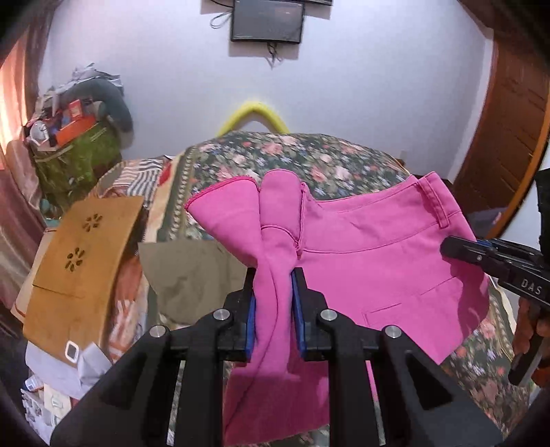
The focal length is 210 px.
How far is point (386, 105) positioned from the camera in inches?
48.55

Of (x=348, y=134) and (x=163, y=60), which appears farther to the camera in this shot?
(x=348, y=134)

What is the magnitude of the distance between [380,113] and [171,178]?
1.47m

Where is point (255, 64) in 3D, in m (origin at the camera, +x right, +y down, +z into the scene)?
(-0.123, -0.934, 1.003)

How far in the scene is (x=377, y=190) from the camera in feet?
1.75

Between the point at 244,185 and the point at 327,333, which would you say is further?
the point at 244,185

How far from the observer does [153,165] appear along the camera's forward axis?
71.8cm

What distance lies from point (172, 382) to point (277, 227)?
0.09m

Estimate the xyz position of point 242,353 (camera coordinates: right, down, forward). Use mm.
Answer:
(-12, 47, 64)

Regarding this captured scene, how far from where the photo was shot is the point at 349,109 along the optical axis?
4.136ft

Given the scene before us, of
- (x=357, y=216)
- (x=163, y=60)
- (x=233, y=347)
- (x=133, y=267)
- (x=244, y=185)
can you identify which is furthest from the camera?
(x=163, y=60)

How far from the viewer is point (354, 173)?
578 millimetres

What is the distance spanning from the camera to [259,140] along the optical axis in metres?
0.63

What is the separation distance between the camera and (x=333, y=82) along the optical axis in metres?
1.12

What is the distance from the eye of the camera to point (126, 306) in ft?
1.13

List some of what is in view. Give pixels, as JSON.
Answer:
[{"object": "pink pants", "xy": [378, 261]}]

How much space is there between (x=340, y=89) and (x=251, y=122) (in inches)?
25.13

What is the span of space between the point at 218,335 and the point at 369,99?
5.260ft
